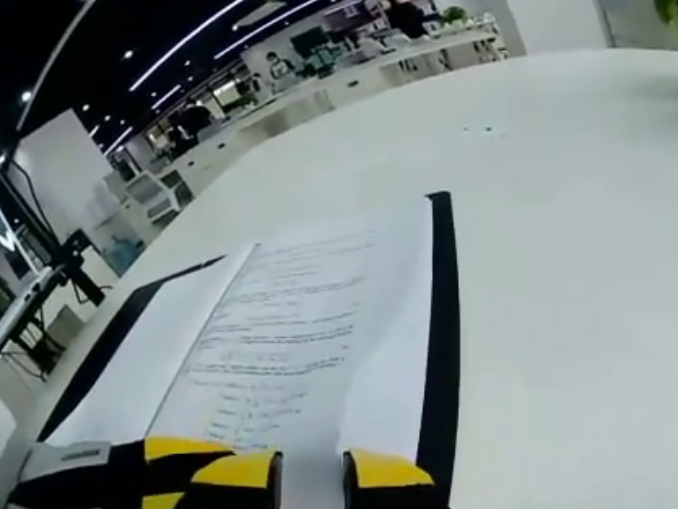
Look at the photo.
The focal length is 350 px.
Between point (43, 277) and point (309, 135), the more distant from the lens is point (309, 135).
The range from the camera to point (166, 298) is 38 cm.
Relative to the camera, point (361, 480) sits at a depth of 8 cm.
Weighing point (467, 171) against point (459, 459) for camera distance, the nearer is point (459, 459).
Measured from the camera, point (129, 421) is 21 cm away.
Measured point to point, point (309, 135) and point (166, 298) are 54 cm apart.
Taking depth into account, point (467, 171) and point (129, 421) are 37 cm apart.
